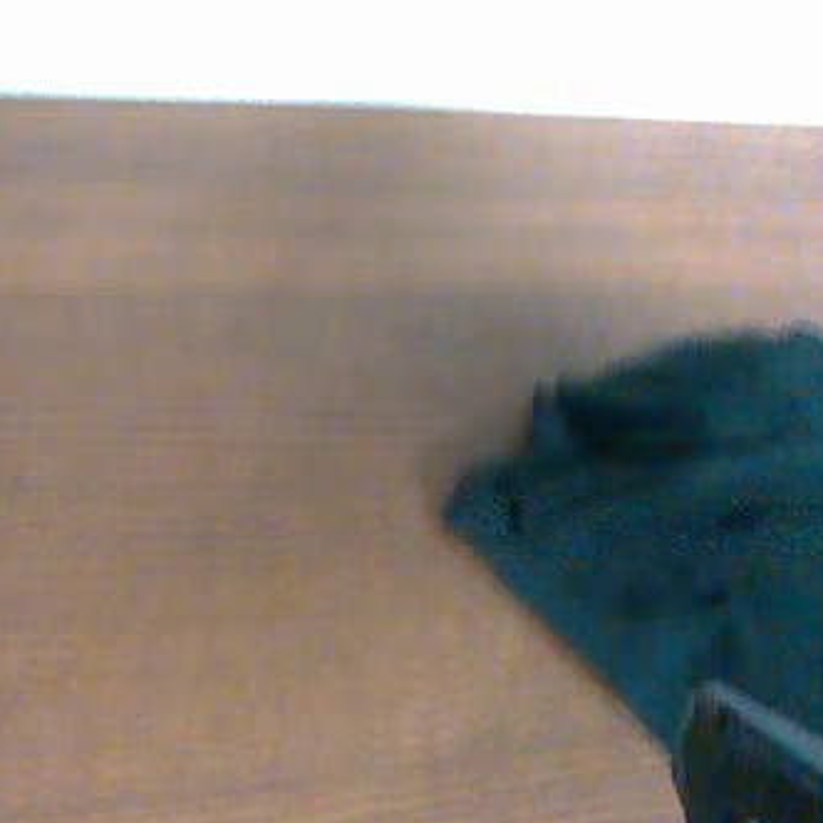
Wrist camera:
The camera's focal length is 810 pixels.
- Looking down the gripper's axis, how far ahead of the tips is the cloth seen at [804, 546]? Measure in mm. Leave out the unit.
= 229
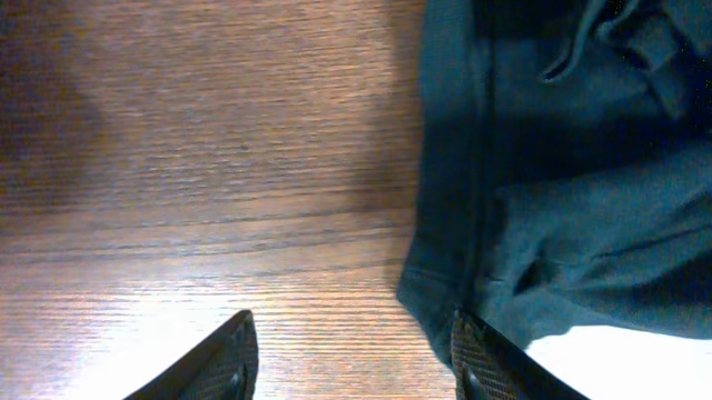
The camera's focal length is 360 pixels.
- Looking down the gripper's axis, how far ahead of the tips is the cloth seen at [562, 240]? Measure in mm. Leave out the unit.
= 35
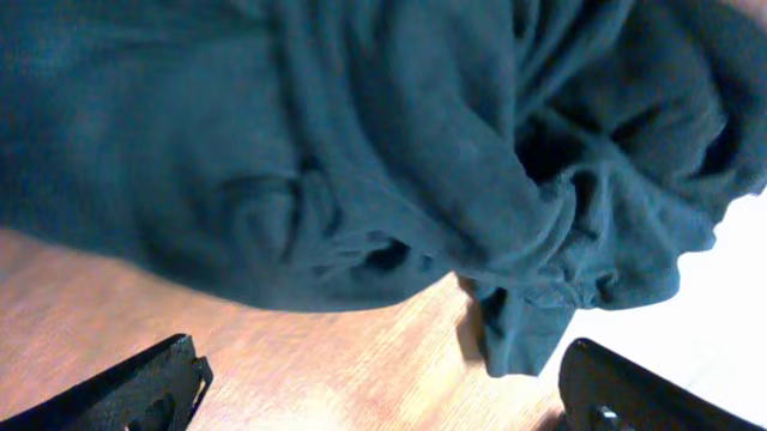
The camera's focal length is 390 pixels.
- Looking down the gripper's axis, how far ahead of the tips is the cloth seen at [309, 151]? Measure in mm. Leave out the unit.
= 121
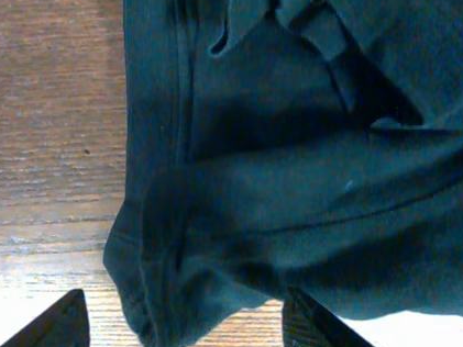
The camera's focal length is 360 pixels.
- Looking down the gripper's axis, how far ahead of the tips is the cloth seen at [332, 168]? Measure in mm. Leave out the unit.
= 41
